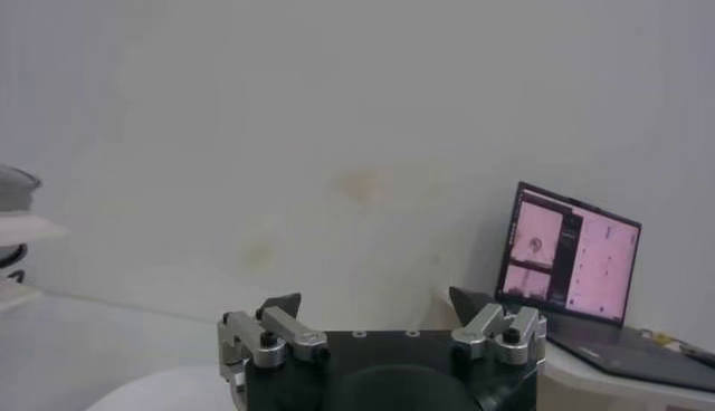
Question: Where in the image can you see the laptop?
Answer: (575,251)

Question: Figure out the depth difference between pixel (493,239) and the closer pixel (218,20)
Roughly is fine. Reply in plain English.
Answer: By about 15cm.

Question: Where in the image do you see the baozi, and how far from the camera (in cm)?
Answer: I don't see any baozi in this image.

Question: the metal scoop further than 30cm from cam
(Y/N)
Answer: I can't spot any metal scoop.

